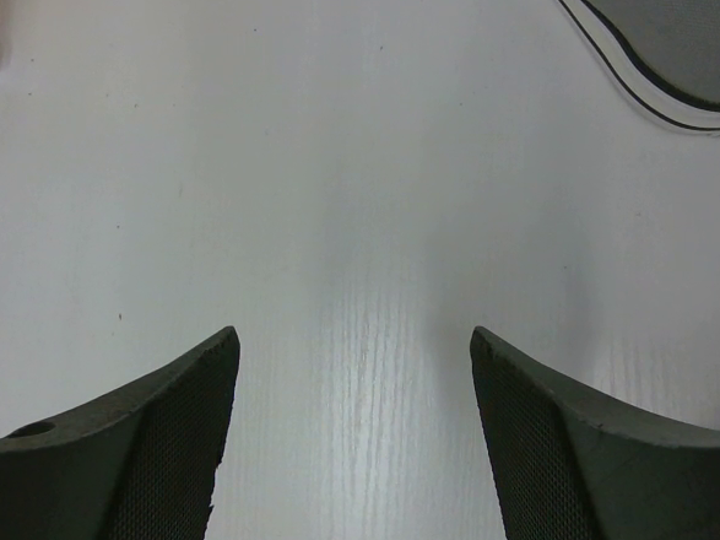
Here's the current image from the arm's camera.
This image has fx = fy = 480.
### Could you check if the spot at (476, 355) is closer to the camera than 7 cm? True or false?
False.

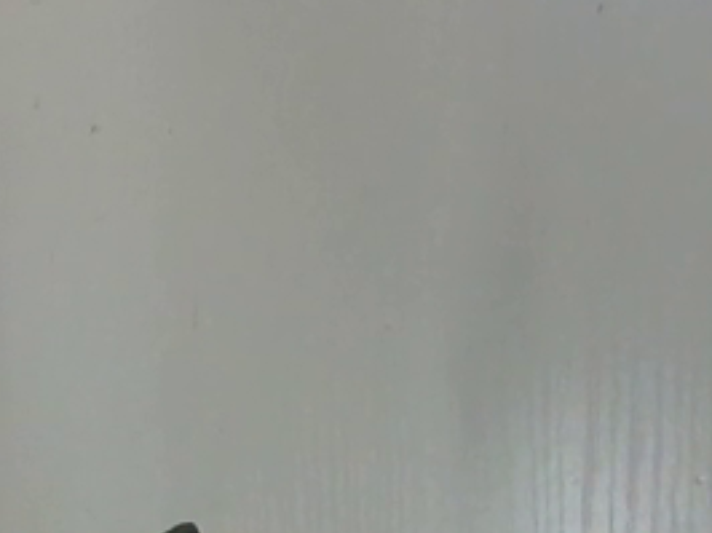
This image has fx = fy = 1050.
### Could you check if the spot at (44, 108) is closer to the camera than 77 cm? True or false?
True.

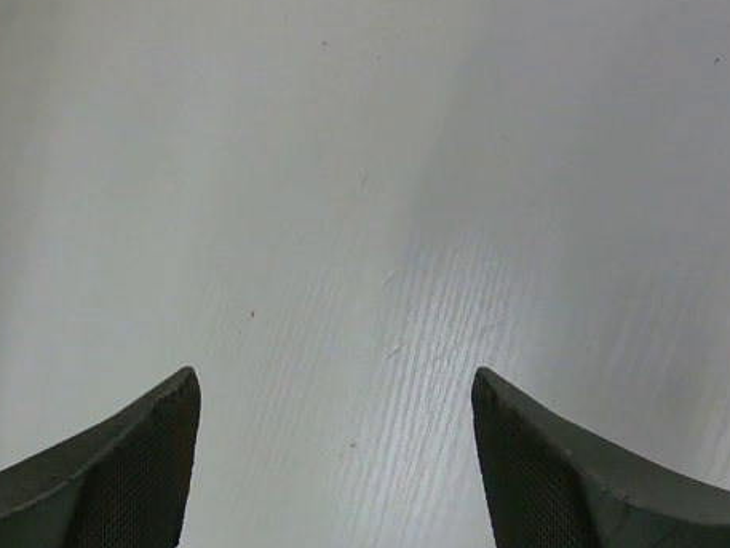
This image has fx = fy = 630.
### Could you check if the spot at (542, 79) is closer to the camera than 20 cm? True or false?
False.

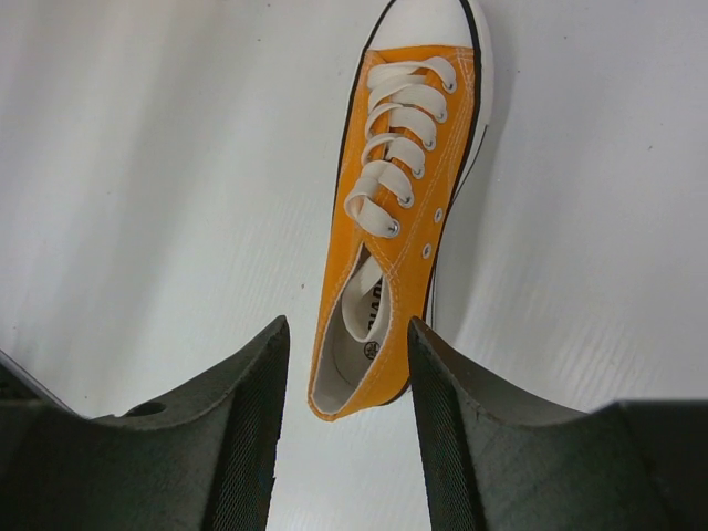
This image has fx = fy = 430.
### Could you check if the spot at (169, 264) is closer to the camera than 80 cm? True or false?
True.

